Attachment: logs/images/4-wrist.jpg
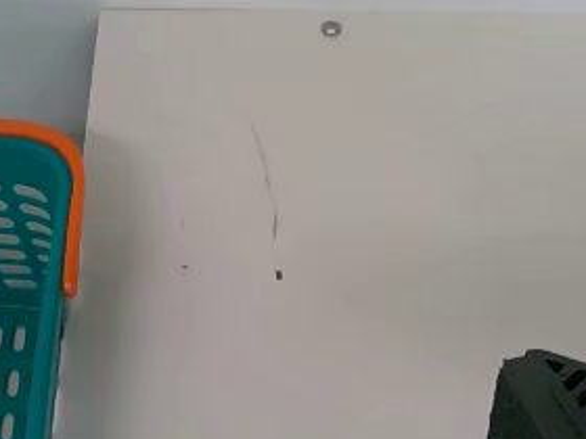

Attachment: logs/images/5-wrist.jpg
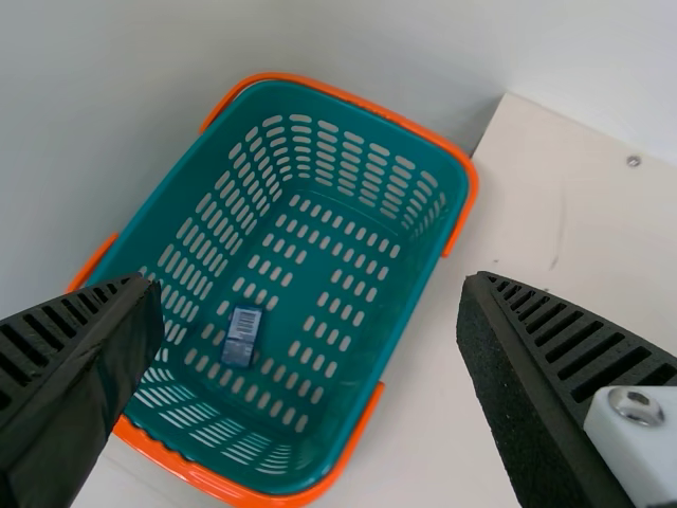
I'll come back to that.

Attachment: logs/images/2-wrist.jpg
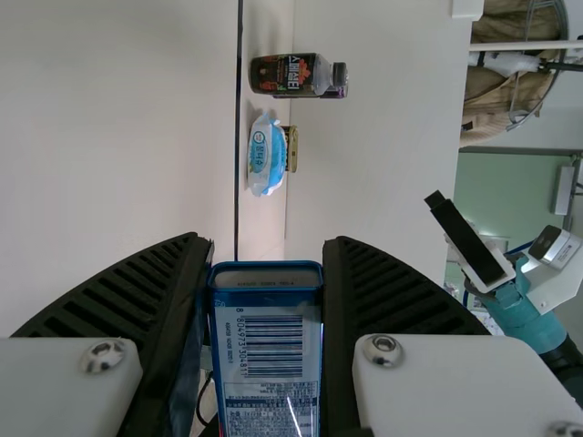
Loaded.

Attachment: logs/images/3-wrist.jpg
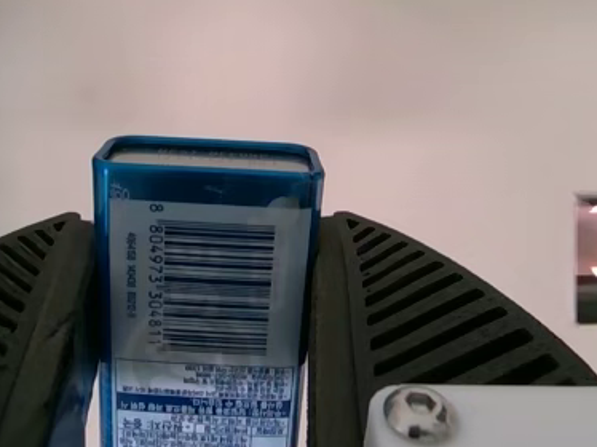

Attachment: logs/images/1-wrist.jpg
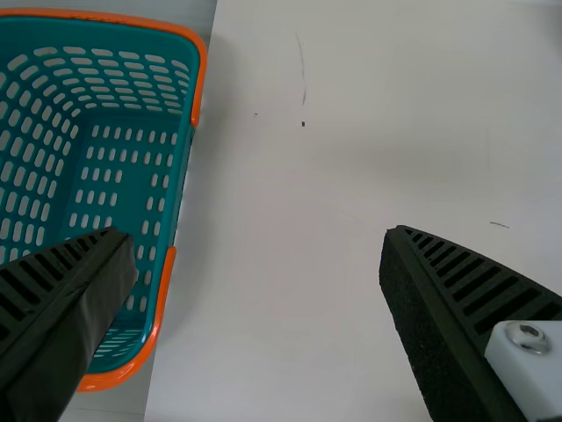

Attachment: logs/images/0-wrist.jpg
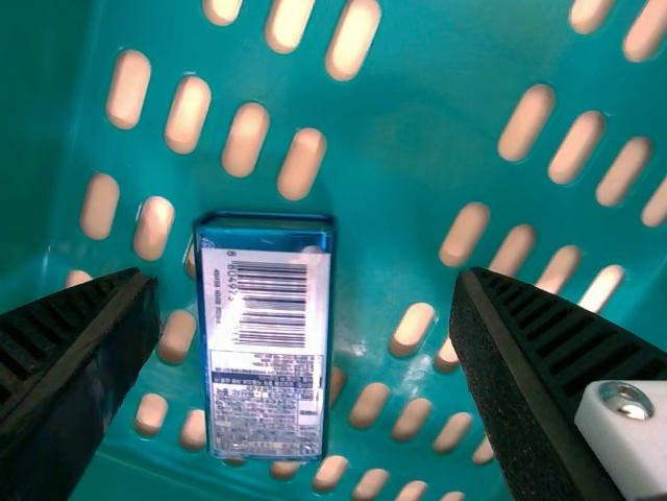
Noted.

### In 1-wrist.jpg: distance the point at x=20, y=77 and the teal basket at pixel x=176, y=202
around 28.5 cm

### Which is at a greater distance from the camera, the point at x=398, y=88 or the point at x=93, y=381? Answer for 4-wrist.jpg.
the point at x=398, y=88

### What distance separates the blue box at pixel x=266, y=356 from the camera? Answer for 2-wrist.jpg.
around 11.4 cm

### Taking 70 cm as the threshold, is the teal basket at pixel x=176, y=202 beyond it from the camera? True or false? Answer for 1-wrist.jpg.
false

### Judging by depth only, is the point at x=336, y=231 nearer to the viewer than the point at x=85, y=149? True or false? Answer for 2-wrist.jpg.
false

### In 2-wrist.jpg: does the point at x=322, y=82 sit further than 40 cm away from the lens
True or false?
true

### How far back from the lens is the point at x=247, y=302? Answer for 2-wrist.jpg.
around 10.8 cm

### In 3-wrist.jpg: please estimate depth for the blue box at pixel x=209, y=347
around 11.6 cm

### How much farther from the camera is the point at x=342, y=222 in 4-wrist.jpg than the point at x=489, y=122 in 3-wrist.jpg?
23.3 cm

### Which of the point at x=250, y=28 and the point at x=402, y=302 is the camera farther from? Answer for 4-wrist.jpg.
the point at x=250, y=28

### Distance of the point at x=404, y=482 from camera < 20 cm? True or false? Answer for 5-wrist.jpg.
false

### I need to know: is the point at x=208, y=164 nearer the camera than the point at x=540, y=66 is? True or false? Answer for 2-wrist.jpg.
true

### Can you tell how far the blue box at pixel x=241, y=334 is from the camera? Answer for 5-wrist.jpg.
around 51.1 cm

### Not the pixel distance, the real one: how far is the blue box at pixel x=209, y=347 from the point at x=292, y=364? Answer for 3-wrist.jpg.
around 1.6 cm

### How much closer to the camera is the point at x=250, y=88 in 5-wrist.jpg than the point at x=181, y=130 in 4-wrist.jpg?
12.5 cm

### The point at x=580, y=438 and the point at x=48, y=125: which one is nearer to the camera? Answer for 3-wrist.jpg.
the point at x=580, y=438

